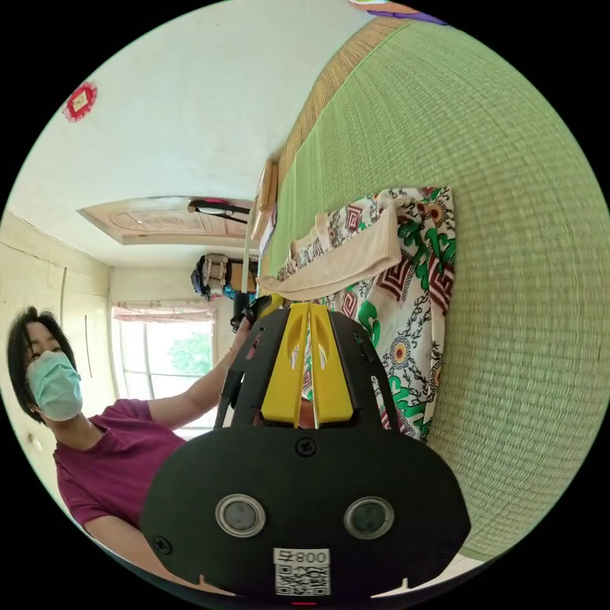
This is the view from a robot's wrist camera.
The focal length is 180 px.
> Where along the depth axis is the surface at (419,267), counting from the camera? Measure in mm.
139 millimeters
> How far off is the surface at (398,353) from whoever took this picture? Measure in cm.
15.8 centimeters
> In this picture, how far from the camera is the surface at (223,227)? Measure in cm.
170.2 centimeters
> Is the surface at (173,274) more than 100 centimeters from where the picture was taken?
yes
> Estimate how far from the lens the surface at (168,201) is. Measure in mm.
1038 millimeters
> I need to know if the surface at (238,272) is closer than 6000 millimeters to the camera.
yes
